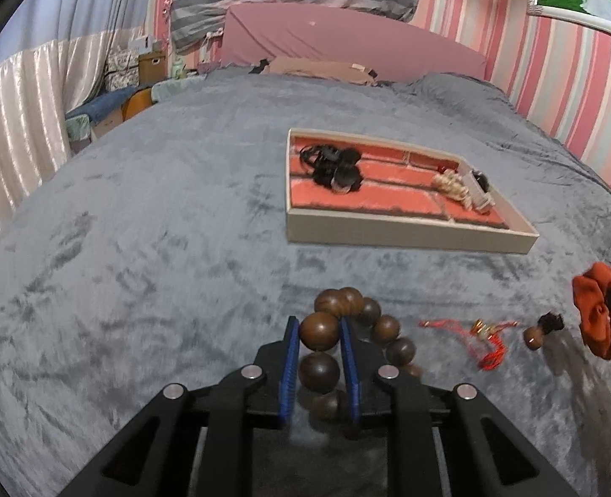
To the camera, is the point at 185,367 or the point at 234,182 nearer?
the point at 185,367

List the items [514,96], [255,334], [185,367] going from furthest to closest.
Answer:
1. [514,96]
2. [255,334]
3. [185,367]

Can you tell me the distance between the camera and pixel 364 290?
20.1cm

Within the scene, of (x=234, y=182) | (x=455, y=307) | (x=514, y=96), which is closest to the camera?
(x=455, y=307)

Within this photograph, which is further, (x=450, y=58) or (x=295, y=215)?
(x=450, y=58)

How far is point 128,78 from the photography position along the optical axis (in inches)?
47.79

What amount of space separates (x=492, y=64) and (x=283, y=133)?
82.33 inches

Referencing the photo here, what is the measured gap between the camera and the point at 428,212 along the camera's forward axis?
299 millimetres

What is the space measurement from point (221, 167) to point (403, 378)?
338mm

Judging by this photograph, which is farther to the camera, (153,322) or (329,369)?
(153,322)

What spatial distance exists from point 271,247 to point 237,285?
49mm

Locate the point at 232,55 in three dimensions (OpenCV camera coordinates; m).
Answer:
(-0.528, -1.336, 1.390)

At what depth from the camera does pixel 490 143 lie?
70.0 centimetres

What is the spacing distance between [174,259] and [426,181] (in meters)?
0.362

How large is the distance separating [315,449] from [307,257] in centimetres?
15.0

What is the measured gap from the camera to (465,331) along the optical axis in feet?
0.567

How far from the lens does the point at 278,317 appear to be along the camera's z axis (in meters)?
0.177

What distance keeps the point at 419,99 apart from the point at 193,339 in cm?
150.9

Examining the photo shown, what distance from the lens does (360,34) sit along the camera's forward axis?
130.3 centimetres

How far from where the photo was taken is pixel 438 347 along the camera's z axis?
0.164 metres

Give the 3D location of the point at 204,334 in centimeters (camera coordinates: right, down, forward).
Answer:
(-6.9, 5.7, 16.0)

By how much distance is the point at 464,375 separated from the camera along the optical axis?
145 millimetres

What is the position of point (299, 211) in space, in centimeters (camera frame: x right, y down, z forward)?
(-0.5, -3.1, 21.2)
